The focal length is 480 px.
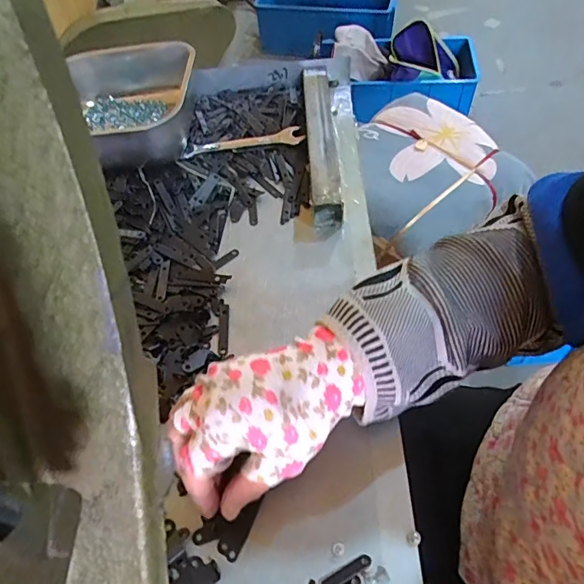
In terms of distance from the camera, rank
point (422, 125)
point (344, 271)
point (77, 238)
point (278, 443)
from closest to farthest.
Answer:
point (77, 238), point (278, 443), point (344, 271), point (422, 125)

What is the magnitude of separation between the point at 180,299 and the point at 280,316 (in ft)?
0.291

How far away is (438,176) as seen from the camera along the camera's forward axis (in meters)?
0.848

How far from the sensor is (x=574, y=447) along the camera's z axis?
249 millimetres

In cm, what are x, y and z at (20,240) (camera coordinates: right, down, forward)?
(-6.4, -1.2, 11.3)

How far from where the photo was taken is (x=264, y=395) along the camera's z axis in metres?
0.275

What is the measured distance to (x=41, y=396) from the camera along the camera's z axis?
127 millimetres

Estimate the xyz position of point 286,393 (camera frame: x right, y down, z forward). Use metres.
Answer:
(-0.003, 0.059, 0.278)

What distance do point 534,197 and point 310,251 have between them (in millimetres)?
199

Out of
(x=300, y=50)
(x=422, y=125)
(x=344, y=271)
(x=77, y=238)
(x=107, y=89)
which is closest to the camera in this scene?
(x=77, y=238)

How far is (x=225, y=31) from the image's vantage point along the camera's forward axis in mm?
1542

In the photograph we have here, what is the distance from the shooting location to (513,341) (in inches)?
12.69

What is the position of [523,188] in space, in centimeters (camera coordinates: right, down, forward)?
(43.8, -19.5, 90.5)

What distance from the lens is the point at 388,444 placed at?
348mm

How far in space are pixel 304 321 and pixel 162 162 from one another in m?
0.244

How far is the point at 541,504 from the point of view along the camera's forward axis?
0.271 meters

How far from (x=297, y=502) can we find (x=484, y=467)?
0.654ft

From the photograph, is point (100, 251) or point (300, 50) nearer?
point (100, 251)

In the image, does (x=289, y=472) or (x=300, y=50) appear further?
(x=300, y=50)

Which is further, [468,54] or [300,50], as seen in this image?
[300,50]

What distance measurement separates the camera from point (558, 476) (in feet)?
0.849

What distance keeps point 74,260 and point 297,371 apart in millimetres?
190

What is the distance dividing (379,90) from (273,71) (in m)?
1.195
